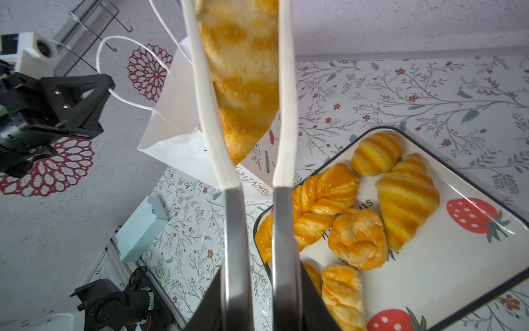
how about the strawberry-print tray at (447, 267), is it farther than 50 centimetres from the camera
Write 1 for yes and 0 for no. 0
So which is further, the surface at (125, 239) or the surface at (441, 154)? The surface at (125, 239).
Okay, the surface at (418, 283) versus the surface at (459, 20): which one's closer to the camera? The surface at (418, 283).
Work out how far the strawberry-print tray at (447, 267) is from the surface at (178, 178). 65.6 centimetres.
